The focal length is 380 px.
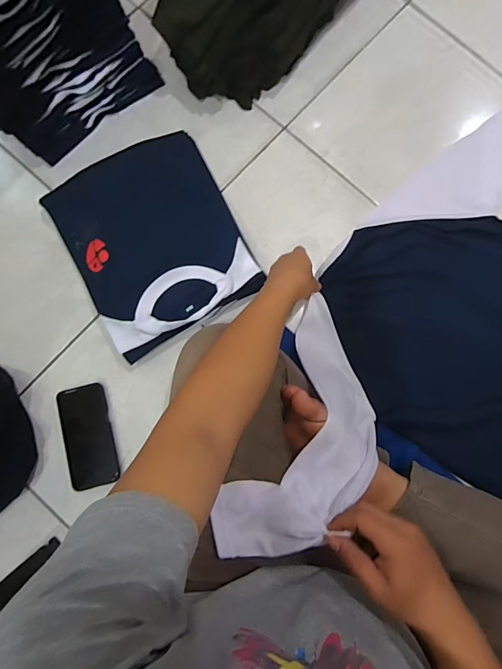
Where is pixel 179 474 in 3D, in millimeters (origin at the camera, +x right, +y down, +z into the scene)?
(-68, 133, 357)

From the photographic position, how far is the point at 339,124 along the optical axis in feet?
2.51

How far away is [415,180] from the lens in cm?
74.8

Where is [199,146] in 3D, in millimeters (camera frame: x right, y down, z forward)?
(-101, -366, 737)

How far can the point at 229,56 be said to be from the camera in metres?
0.68

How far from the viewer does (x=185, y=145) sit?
2.358 feet

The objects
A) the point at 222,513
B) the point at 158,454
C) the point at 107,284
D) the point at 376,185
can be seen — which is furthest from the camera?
the point at 376,185

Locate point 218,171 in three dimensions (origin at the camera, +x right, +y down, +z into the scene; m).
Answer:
(-0.063, -0.316, 0.730)

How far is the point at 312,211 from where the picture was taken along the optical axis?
0.73 metres

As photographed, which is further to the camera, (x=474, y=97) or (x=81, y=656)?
(x=474, y=97)

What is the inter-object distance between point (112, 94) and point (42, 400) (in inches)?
23.30

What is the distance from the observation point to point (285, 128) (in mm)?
757

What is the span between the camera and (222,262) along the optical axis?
0.66m

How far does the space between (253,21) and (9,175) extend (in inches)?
20.71

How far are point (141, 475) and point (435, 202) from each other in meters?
0.72

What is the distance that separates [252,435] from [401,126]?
0.68 m

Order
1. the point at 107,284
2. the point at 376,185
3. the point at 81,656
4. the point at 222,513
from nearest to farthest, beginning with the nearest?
the point at 81,656, the point at 222,513, the point at 107,284, the point at 376,185

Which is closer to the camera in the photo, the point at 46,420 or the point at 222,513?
the point at 222,513

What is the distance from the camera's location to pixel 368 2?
0.81m

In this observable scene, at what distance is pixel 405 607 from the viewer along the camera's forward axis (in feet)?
1.20

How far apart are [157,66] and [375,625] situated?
98.7 centimetres

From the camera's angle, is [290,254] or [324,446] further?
[290,254]

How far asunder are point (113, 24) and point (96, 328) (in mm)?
516
